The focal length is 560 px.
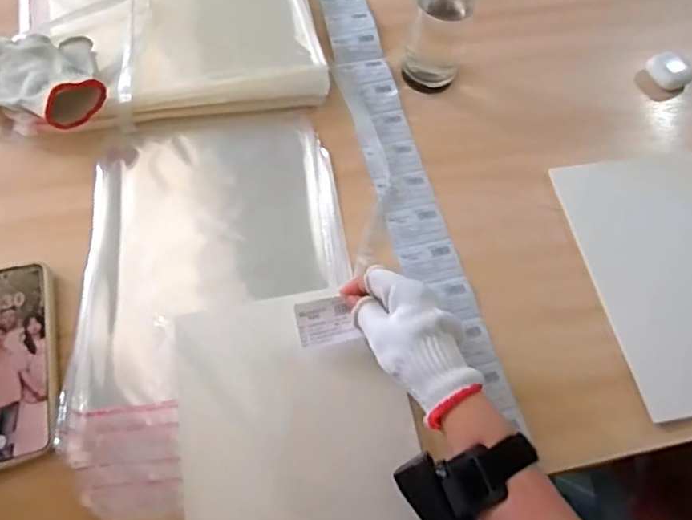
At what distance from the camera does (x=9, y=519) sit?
1.450ft

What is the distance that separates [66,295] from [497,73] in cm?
53.2

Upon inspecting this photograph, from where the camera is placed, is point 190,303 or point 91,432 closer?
point 91,432

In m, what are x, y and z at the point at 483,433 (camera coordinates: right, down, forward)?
(0.094, 0.115, 0.402)

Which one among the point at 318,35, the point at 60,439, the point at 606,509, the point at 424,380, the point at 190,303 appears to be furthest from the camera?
the point at 606,509

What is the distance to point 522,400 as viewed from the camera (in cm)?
52.0

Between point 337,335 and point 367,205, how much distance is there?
0.493ft

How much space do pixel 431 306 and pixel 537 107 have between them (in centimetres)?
34.6

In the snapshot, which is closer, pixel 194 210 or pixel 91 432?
pixel 91 432

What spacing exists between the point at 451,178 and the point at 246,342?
0.288m

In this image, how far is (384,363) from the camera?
0.440m

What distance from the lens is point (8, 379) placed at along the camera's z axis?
0.474 meters

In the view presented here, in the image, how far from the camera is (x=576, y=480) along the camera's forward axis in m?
0.919

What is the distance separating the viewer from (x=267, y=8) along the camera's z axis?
709 millimetres

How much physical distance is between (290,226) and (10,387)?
27.1 cm

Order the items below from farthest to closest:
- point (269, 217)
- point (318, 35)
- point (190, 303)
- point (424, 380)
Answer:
point (318, 35) > point (269, 217) > point (190, 303) > point (424, 380)

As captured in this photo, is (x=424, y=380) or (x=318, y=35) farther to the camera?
(x=318, y=35)

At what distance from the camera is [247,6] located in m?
0.704

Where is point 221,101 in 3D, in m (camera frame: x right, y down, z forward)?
(-0.138, -0.178, 0.606)

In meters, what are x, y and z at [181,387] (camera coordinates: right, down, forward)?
(-0.138, 0.104, 0.492)

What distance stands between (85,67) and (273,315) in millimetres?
333

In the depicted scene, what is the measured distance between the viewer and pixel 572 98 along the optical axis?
2.161ft

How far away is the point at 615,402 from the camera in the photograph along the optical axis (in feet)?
1.665
